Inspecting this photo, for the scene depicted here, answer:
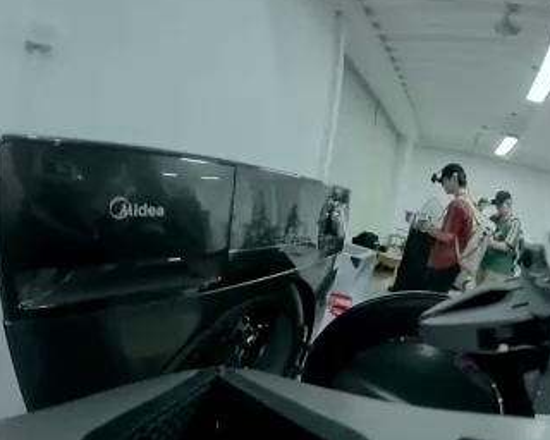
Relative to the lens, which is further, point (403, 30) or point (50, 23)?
point (403, 30)

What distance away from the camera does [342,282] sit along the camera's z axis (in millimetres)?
1652

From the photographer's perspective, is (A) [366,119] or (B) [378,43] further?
(A) [366,119]

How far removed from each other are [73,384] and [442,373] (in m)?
0.530

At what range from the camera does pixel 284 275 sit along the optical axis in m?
0.376

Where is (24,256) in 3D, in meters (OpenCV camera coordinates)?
(-0.166, 0.023, 0.124)

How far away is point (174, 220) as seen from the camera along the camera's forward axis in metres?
0.213

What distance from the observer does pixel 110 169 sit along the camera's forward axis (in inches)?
6.45

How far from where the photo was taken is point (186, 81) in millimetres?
1006

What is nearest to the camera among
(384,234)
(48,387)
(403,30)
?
(48,387)

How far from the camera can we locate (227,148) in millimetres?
1294

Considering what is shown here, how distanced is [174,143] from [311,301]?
0.867 meters

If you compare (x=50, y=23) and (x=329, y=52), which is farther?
(x=329, y=52)

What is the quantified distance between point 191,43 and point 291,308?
1129 millimetres

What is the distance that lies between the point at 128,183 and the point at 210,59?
117.0cm

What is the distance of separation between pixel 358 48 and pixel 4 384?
142.13 inches

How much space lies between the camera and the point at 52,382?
141mm

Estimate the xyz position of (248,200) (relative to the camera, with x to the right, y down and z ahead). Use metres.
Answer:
(-0.028, -0.022, 0.282)

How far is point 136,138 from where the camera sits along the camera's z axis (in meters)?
0.880

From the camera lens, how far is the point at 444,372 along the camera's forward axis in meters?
0.382

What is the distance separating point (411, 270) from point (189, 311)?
3.241 m

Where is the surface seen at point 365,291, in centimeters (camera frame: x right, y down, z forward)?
(71.3, 54.2, 199.6)

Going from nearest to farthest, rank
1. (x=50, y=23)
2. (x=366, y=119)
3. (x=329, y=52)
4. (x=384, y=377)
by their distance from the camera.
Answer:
(x=384, y=377) < (x=50, y=23) < (x=329, y=52) < (x=366, y=119)
